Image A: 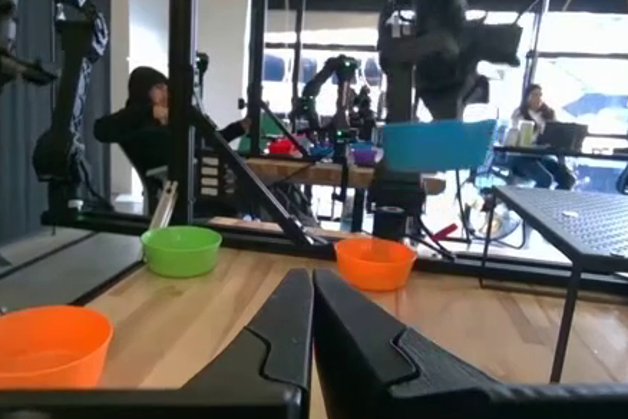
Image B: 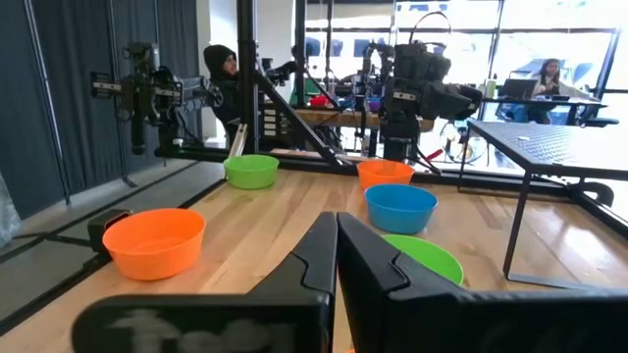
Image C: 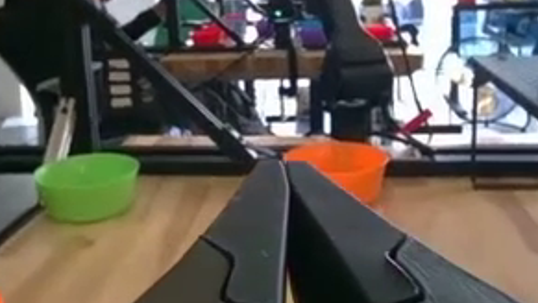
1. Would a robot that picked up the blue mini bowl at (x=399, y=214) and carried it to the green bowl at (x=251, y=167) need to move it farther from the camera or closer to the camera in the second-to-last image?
farther
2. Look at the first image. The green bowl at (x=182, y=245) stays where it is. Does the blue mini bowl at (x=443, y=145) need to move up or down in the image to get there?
down
